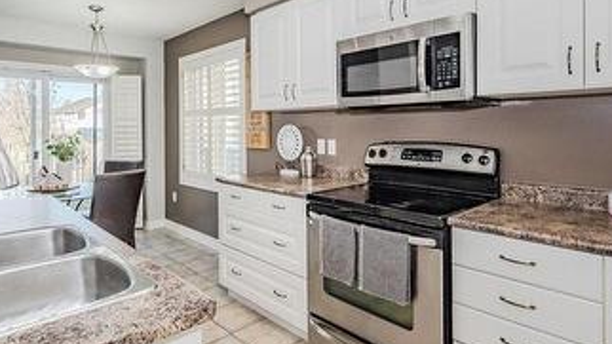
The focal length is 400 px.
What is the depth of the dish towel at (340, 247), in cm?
199.0
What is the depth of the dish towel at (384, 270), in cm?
178.2
